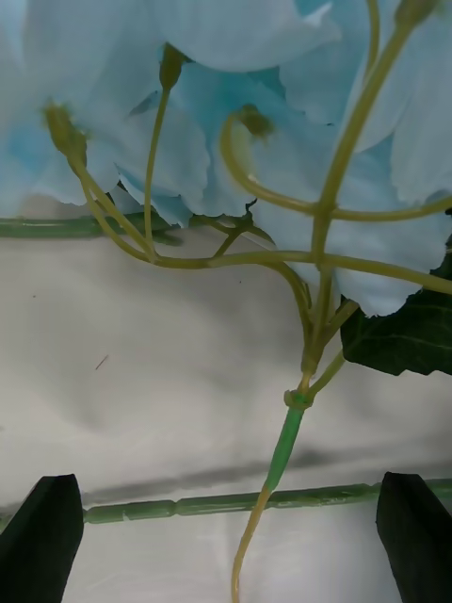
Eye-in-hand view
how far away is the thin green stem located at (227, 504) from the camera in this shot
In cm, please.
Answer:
Roughly 13 centimeters
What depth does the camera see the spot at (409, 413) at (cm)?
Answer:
Roughly 13 centimeters
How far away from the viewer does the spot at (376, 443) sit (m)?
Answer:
Roughly 0.13 meters
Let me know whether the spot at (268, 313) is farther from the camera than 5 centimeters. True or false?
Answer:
True
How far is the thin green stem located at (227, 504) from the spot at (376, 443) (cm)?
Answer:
Roughly 6 centimeters
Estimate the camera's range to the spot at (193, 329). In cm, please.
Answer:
Roughly 12 centimeters
